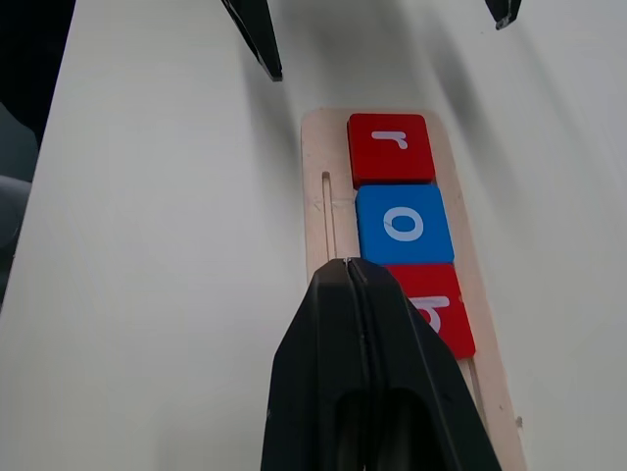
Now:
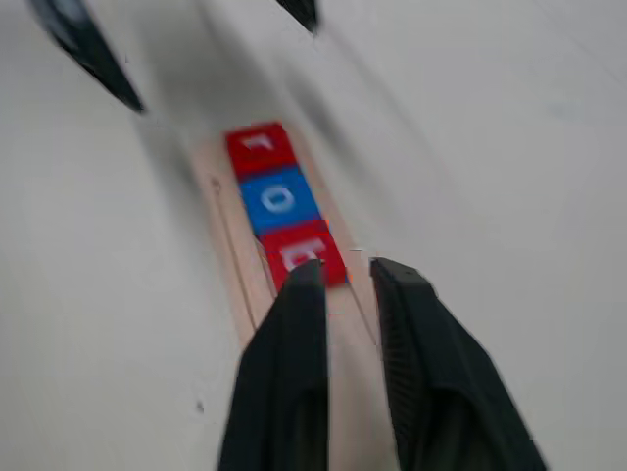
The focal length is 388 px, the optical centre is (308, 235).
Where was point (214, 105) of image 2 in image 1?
[340, 67]
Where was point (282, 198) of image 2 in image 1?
[410, 224]
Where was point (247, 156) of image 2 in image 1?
[375, 151]
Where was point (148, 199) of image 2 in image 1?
[237, 172]
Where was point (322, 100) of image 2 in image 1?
[476, 93]
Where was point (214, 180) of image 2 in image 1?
[324, 170]
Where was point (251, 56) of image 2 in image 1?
[398, 12]
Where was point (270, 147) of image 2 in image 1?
[407, 147]
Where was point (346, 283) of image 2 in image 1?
[468, 358]
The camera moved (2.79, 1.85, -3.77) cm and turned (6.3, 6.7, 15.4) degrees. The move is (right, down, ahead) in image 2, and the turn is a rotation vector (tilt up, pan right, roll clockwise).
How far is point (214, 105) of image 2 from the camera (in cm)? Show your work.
Match in image 1: (340, 67)
Lens distortion: small
Without the rotation = (340, 67) rotated by (-6.3, -6.7, -15.4) degrees = (256, 118)
Shift in x = 256 - 214 = 42 px
Pixels from centre = 256 - 308 = -52 px
Depth = (focal length * move right - pixels from centre * move ahead) / shift = (388 * 2.79 - (-52) * (-3.77)) / 42 = (1082.52 - 196.04) / 42 = 886.48 / 42 = 21.1 cm
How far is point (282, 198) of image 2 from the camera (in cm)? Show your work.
Match in image 1: (410, 224)
Lens distortion: small
Without the rotation = (410, 224) rotated by (-6.3, -6.7, -15.4) degrees = (362, 246)
Shift in x = 362 - 282 = 80 px
Pixels from centre = 362 - 308 = 54 px
Depth = (focal length * move right - pixels from centre * move ahead) / shift = (388 * 2.79 - 54 * (-3.77)) / 80 = (1082.52 - (-203.58)) / 80 = 1286.1 / 80 = 16.1 cm
